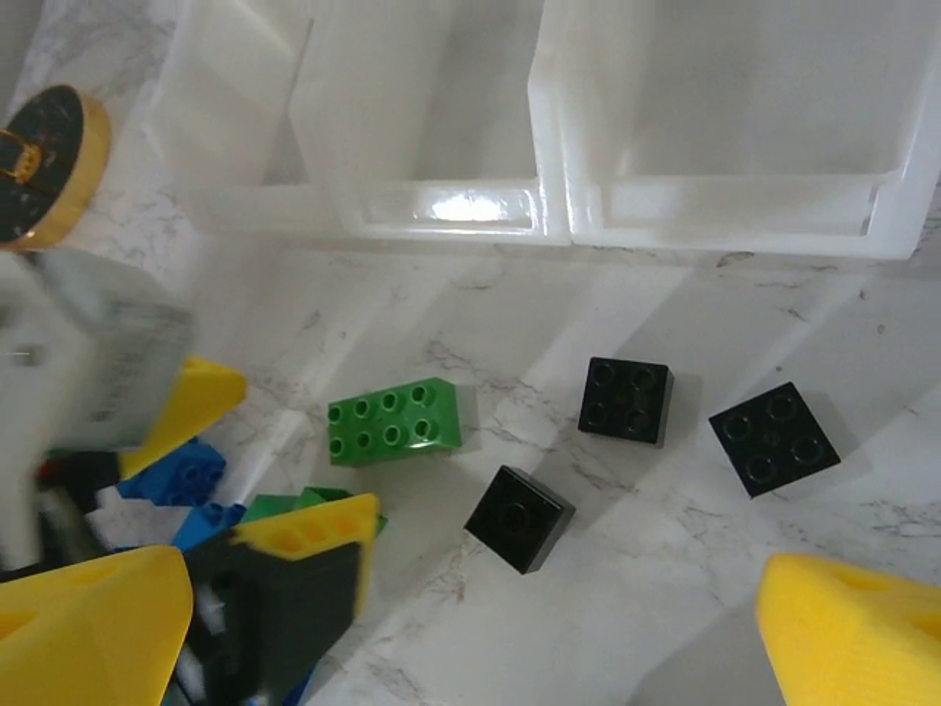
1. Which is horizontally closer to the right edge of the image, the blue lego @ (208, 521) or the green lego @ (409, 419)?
the green lego
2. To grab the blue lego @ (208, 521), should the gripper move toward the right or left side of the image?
left
